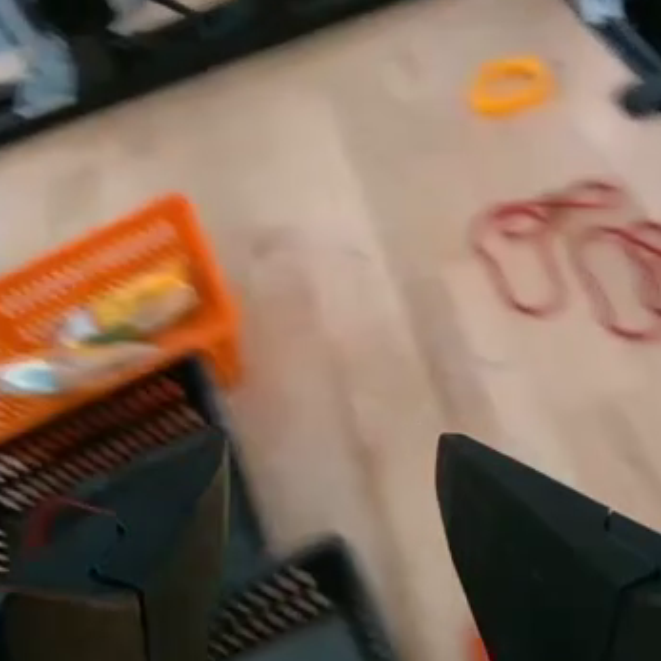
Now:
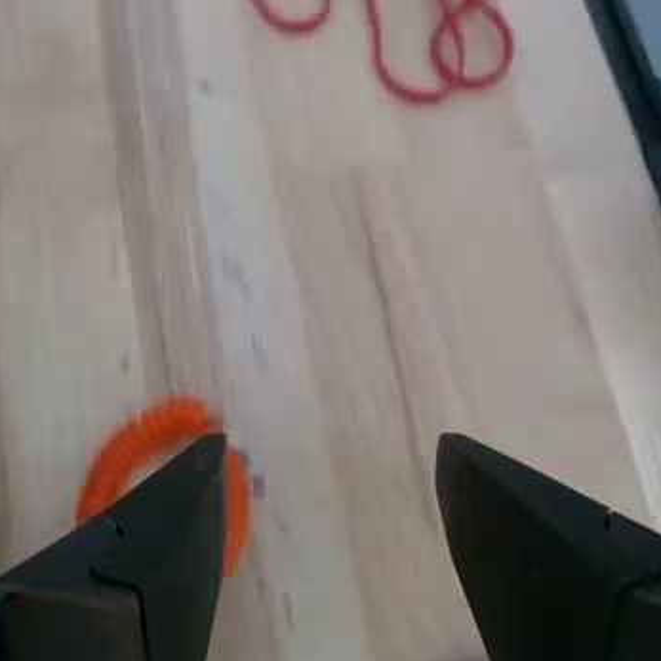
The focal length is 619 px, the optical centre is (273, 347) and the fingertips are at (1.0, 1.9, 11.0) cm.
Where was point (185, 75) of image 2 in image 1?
[475, 361]
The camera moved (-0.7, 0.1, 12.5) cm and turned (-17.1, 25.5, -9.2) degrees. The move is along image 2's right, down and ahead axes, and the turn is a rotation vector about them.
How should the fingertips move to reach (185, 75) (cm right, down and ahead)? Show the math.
In image 1: (475, 361)
Lens distortion: small
With the camera's turn undone = (475, 361) rotated by (17.1, -25.5, 9.2) degrees = (204, 183)
Disparity in y = 183 - 75 = 108 px
Pixels from centre = 183 - 347 = -164 px
Depth = (focal length × move down - pixels from centre × move ahead) / disparity = (619 × 0.1 - (-164) × 12.5) / 108 = (61.9 - (-2050)) / 108 = 2111.9 / 108 = 19.6 cm
Right of the camera = (x - centre x) × depth / focal length = (185 - 273) × 19.6 / 619 = -2.8 cm
Down from the camera = (y - centre y) × depth / focal length = (75 - 347) × 19.6 / 619 = -8.6 cm
Offset = (right, down, depth) - fingertips = (-2.8, -8.6, 19.6) - (1.0, 1.9, 11.0) = (-3.8, -10.5, 8.6) cm
Between the fingers? no
